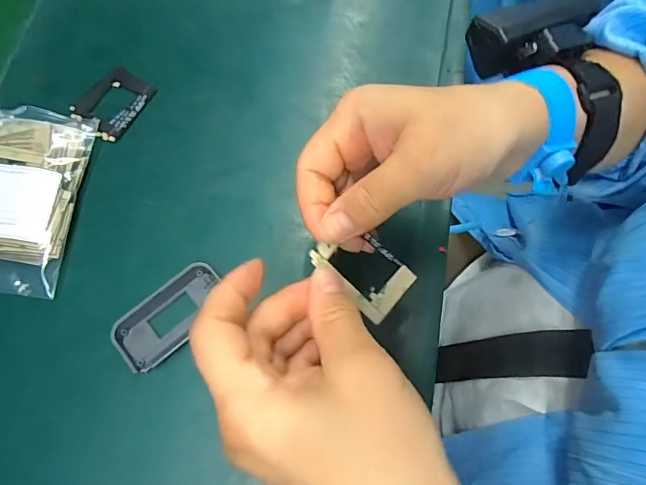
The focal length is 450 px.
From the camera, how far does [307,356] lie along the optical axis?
0.764 ft

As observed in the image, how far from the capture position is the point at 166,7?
38.6 centimetres

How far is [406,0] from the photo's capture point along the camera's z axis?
38.7 centimetres

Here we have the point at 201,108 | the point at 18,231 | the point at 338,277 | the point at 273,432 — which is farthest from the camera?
the point at 201,108

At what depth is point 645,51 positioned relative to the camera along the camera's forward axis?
0.788ft

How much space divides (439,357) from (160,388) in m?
0.23

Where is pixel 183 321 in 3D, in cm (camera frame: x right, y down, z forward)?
(-9.1, 5.1, 29.4)

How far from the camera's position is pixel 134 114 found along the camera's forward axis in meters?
0.35

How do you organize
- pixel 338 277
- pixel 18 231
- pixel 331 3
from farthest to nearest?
pixel 331 3
pixel 18 231
pixel 338 277

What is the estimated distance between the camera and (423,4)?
1.264 ft

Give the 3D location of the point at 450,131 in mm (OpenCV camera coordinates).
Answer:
(57, -50, 203)

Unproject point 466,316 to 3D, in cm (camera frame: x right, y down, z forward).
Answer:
(12.6, 6.5, 39.9)

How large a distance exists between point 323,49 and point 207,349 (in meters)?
0.28

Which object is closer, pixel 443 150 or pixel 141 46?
pixel 443 150

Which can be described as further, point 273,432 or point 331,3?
point 331,3

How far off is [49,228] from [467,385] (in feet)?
1.08

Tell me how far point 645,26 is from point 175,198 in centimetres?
30.2

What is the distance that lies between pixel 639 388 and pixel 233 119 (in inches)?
11.78

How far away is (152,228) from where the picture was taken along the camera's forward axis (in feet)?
1.05

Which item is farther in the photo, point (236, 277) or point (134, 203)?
point (134, 203)

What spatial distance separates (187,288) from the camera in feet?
0.99

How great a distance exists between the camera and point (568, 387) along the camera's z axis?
299 millimetres

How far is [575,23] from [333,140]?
0.527 ft
